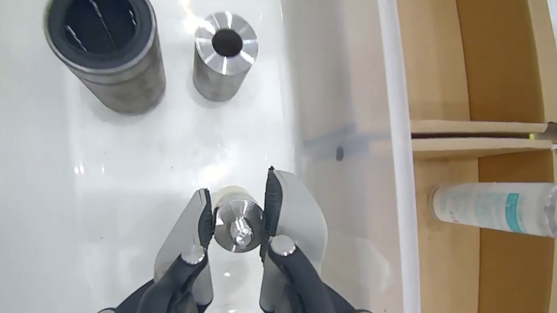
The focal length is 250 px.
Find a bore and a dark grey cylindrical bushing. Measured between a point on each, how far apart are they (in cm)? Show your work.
Bore: at (224, 58), depth ≈ 14.3 cm
Dark grey cylindrical bushing: at (104, 64), depth ≈ 11.2 cm
Offset in the image plane ≈ 5.7 cm
Depth offset = 14.3 - 11.2 = 3.1 cm
Straight-line distance = sqrt(offset in the image plane^2 + depth offset^2) = sqrt(5.7^2 + 3.1^2) = 6.5 cm
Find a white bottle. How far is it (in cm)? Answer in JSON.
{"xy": [495, 210], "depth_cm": 17.9}
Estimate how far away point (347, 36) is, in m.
0.138
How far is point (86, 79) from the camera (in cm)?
11.9
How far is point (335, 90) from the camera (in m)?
0.155
